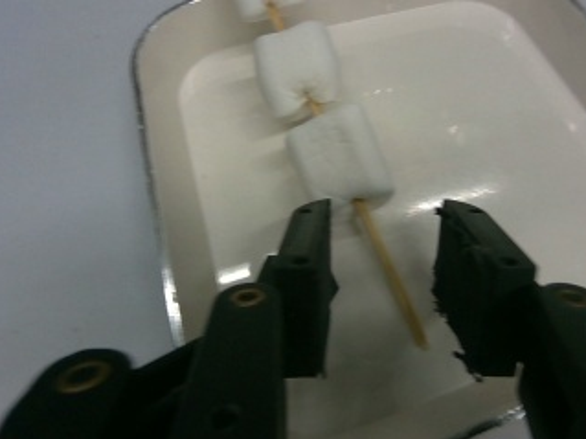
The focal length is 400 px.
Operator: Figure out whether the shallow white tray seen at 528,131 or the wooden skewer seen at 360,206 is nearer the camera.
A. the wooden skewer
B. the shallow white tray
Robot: A
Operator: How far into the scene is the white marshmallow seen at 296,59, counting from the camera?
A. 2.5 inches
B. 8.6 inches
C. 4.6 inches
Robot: C
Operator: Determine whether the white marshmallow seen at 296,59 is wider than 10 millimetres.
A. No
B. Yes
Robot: B
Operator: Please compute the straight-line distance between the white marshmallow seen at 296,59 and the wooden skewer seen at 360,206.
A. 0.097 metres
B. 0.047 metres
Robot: B
